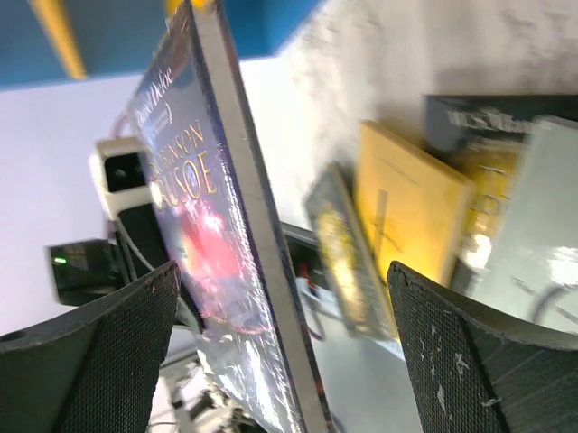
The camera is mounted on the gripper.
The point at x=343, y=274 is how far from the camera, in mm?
467
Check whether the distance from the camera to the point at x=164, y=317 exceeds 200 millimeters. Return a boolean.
False
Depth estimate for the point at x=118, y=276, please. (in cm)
35.2
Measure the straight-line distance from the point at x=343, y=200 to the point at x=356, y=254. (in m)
0.065
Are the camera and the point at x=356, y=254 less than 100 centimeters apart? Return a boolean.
True
